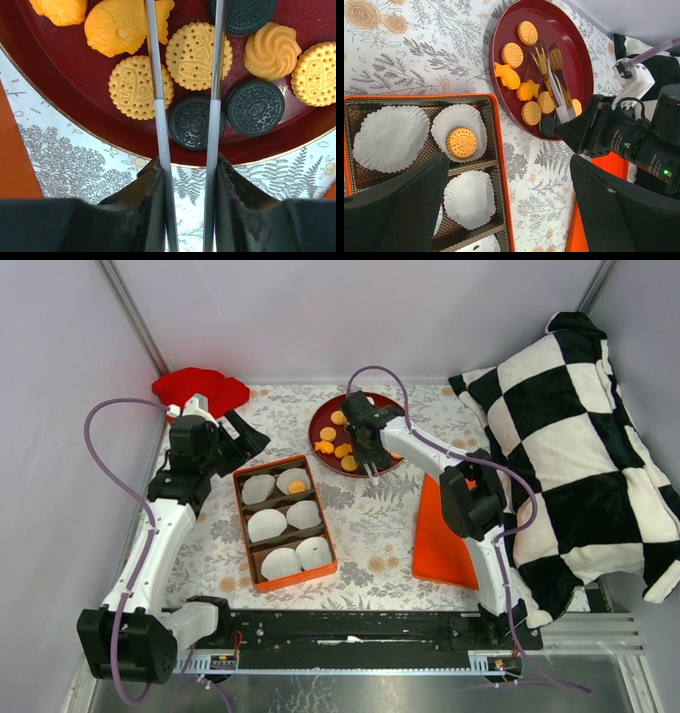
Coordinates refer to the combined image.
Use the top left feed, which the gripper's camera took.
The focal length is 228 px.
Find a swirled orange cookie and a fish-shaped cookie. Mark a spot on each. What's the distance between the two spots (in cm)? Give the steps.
Swirled orange cookie: at (272, 50), depth ≈ 15.7 cm
Fish-shaped cookie: at (117, 25), depth ≈ 14.6 cm
Difference across the image ≈ 10.4 cm
Depth difference = 15.7 - 14.6 = 1.1 cm
Distance = √(difference across the image² + depth difference²) = √(10.4² + 1.1²) = 10.5 cm
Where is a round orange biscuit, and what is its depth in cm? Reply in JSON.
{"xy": [193, 55], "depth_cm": 16.1}
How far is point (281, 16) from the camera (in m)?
0.164
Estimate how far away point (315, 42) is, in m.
0.171
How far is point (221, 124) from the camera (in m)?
0.179
